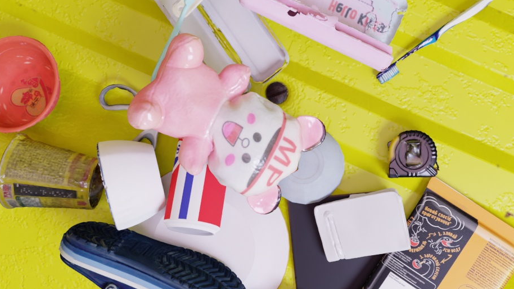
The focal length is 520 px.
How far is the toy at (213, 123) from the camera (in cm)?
60.8
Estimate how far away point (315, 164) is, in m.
0.659
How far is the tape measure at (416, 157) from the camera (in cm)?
67.4
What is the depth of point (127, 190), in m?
0.627
